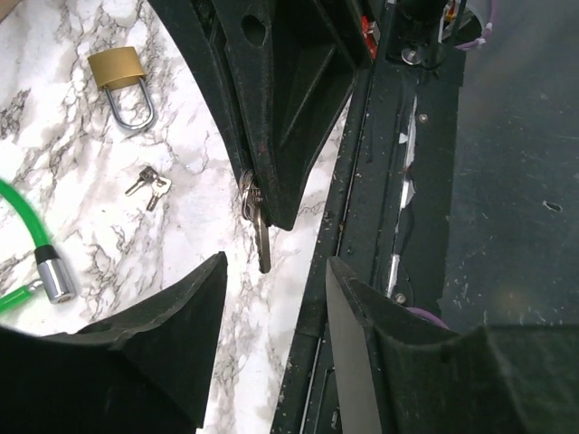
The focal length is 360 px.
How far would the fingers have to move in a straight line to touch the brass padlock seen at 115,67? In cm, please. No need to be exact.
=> 40 centimetres
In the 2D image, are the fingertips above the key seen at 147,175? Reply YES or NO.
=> NO
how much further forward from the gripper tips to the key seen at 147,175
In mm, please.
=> 214 millimetres
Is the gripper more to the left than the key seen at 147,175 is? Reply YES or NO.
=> NO
